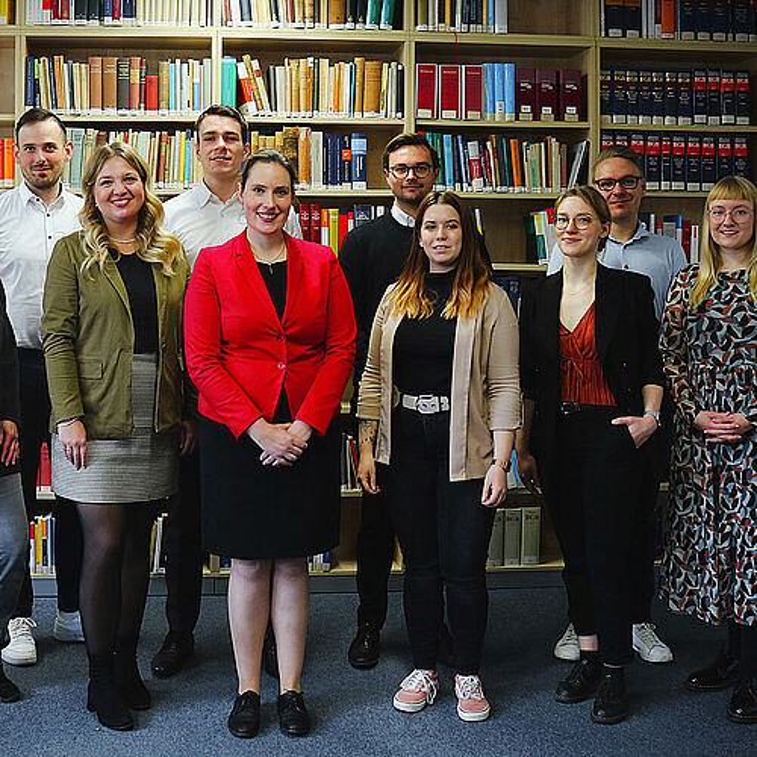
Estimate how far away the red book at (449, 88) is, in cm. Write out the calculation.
Edge pixels: (449, 65), (449, 119)
Real size: about 24.2 cm
Size in the image = 119 - 65 = 54 px
Focal length: about 1010 px
Distance = focal length * real size / size in the image = 1010 * 24.2 / 54 = 452.6 cm
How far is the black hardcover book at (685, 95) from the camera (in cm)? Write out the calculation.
Edge pixels: (685, 71), (685, 125)
Real size: about 25.0 cm
Size in the image = 125 - 71 = 54 px
Distance = focal length * real size / size in the image = 1010 * 25.0 / 54 = 467.6 cm
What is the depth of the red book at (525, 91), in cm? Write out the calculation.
Edge pixels: (526, 68), (525, 120)
Real size: about 23.9 cm
Size in the image = sqrt((526 - 525)^2 + (120 - 68)^2) = 52 px
Distance = focal length * real size / size in the image = 1010 * 23.9 / 52 = 464.2 cm
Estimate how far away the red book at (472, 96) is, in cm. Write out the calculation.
Edge pixels: (473, 65), (473, 120)
Real size: about 24.5 cm
Size in the image = 120 - 65 = 55 px
Distance = focal length * real size / size in the image = 1010 * 24.5 / 55 = 449.9 cm
